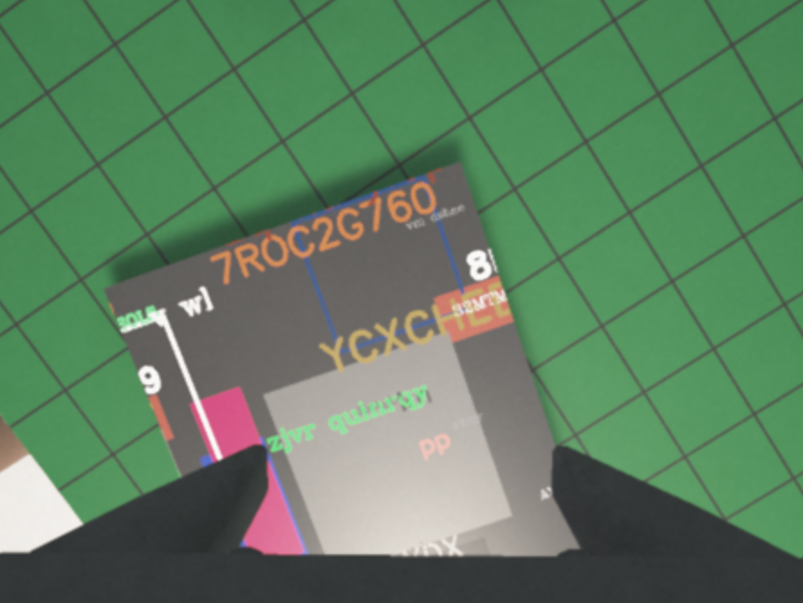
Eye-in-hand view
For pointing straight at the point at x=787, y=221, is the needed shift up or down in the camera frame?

Up

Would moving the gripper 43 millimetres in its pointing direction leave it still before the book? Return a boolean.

True

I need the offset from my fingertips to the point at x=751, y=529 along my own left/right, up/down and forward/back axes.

Right 146 millimetres, then down 81 millimetres, then forward 111 millimetres

